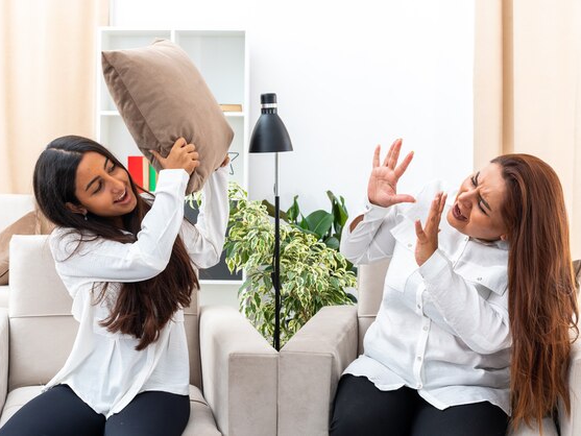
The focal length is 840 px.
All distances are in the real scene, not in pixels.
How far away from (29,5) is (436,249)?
3361 millimetres

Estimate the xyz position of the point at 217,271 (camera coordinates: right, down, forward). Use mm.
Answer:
(-360, 265, 4160)

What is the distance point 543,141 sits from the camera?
2.86m

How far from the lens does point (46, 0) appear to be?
445cm

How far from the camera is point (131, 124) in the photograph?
72.7 inches

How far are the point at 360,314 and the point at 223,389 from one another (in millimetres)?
623

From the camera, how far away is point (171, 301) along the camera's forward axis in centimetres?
194

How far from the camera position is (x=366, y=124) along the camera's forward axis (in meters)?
4.39

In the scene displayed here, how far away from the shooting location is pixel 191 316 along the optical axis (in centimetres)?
237

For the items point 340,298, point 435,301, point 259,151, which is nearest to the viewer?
point 435,301

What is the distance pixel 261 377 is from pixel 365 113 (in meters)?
2.71

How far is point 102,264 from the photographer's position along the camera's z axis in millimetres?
1859

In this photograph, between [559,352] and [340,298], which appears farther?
[340,298]

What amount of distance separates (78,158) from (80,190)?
0.24 feet

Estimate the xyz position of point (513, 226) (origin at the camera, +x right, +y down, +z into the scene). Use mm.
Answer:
(497, 20, 1870)

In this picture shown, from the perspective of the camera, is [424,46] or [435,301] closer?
[435,301]

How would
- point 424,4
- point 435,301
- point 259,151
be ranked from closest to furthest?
point 435,301 < point 259,151 < point 424,4

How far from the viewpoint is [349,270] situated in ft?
12.6

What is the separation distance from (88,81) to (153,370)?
114 inches

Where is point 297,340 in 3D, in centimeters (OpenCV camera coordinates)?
(2, 29, 198)

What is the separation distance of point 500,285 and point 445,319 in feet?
0.60

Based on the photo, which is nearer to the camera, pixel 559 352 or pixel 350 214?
pixel 559 352

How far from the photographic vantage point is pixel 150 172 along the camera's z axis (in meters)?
4.14
